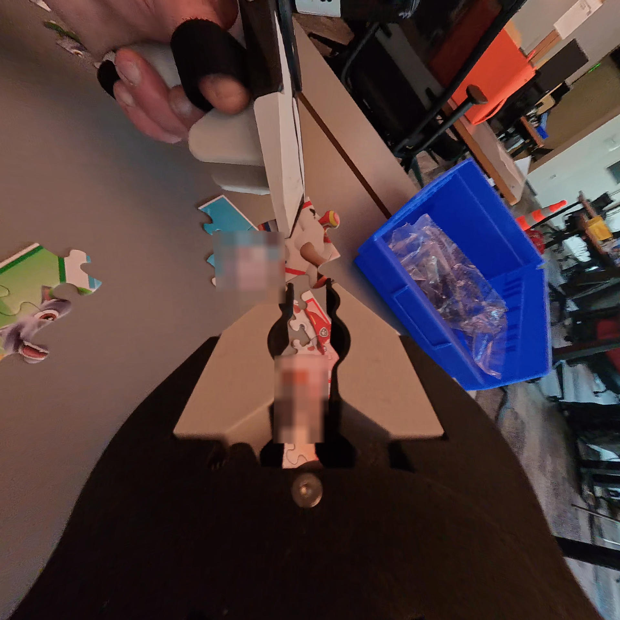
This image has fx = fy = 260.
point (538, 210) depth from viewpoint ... 240 cm
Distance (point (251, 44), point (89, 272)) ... 15 cm
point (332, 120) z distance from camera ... 42 cm
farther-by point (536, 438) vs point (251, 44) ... 178 cm
